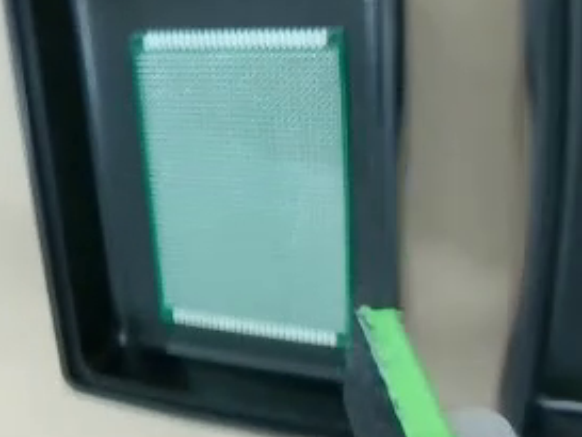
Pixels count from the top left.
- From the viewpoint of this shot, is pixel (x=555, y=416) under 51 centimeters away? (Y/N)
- Y
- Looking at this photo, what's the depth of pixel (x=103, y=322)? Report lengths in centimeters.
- 31.0 centimeters
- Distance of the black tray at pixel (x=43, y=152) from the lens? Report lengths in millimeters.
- 267 millimeters
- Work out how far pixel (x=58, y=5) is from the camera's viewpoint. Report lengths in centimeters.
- 26.0 centimeters
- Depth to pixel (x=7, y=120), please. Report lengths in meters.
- 0.304 meters
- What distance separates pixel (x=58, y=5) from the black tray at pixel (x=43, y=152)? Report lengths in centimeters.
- 5.4 centimeters
